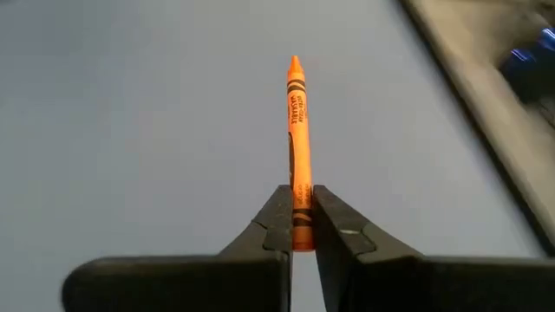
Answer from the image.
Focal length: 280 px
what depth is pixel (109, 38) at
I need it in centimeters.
About 25.7 cm.

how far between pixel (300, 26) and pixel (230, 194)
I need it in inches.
About 9.3 in.

